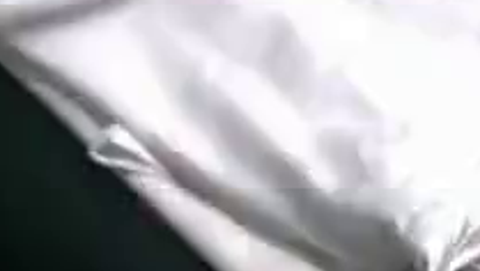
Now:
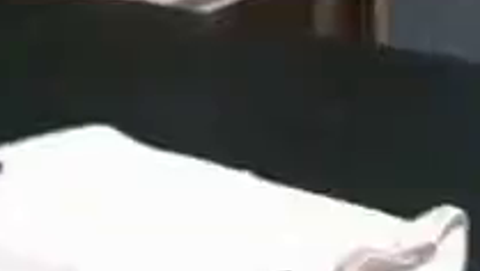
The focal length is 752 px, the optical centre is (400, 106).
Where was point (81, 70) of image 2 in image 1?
out of view
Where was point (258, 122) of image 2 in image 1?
out of view
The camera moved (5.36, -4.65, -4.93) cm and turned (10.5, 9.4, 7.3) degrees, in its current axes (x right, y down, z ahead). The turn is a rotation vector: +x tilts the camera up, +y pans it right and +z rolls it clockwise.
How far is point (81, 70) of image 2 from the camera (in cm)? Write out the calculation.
Same point in image 1: out of view, so can't triangulate
Depth by eye ≈ 71.2 cm
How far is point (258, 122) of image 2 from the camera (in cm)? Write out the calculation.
Same point in image 1: out of view, so can't triangulate
Depth by eye ≈ 61.7 cm
